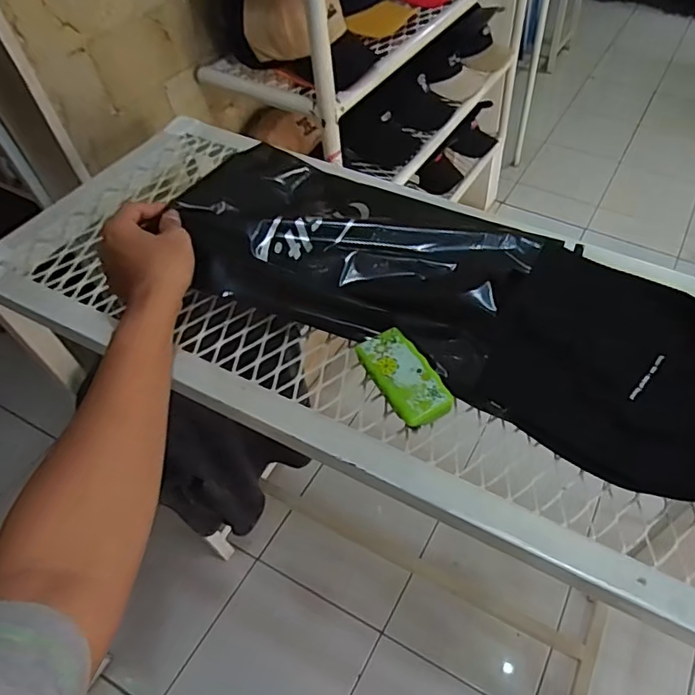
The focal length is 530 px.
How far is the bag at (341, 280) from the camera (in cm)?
60.1
